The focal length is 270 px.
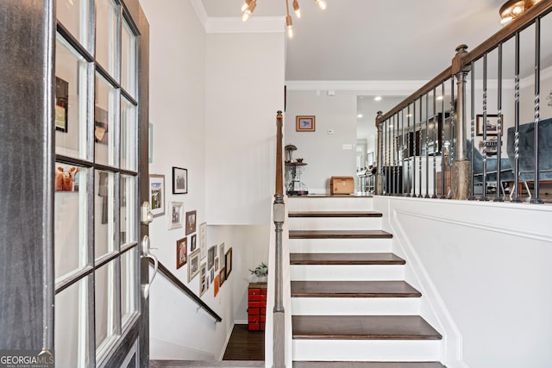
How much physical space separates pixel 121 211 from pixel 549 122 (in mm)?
2234

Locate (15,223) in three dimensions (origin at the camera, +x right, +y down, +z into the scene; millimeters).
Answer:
(-477, 73, 495)

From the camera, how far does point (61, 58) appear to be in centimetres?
66

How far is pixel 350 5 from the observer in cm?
341

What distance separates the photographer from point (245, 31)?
3629 millimetres

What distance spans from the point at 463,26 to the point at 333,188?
3399mm

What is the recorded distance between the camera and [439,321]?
1.77m

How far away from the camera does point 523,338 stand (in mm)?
1218

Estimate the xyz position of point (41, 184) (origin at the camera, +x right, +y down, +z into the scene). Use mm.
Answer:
(-463, 0, 533)

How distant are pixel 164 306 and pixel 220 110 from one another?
247cm

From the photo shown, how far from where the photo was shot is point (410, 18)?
374cm

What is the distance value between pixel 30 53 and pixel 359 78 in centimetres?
626

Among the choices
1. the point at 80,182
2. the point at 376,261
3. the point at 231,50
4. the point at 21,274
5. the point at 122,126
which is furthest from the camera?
the point at 231,50

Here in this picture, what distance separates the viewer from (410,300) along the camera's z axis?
6.52ft

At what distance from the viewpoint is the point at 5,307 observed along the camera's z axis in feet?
1.57

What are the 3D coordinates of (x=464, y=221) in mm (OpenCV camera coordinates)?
(1094, 215, 1565)

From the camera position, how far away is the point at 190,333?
107 inches

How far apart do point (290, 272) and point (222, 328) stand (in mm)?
2854

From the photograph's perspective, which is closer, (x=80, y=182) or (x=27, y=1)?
(x=27, y=1)

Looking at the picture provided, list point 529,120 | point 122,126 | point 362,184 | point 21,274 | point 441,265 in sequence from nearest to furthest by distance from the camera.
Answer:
point 21,274 < point 122,126 < point 441,265 < point 529,120 < point 362,184

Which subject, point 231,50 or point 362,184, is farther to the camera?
point 362,184

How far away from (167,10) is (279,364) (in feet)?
9.08

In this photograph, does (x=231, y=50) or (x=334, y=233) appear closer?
(x=334, y=233)
